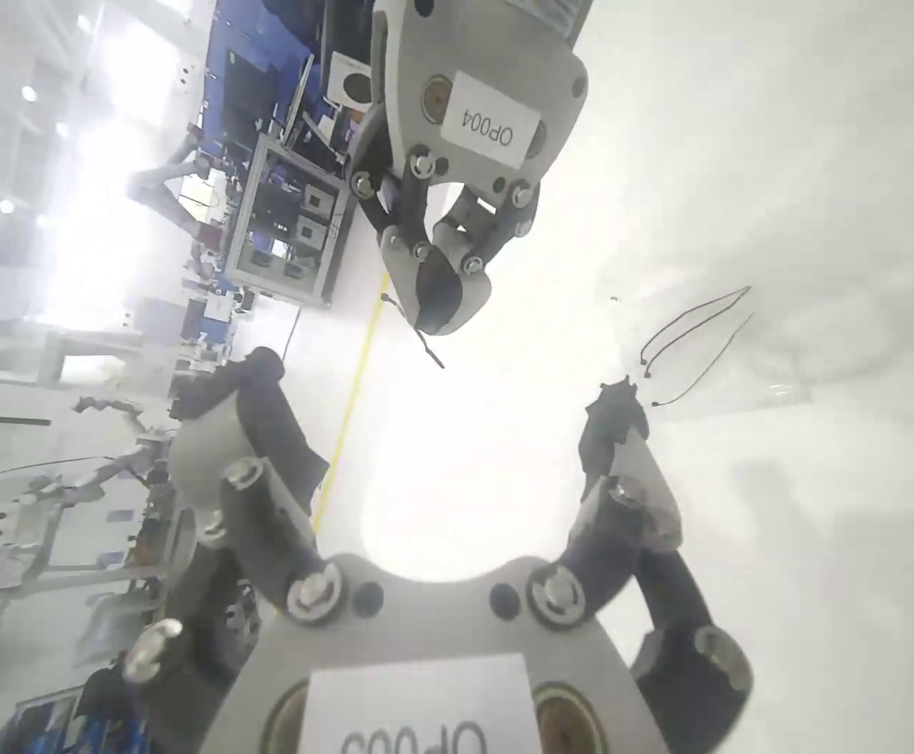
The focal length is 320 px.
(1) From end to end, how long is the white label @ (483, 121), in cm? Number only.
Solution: 3.4
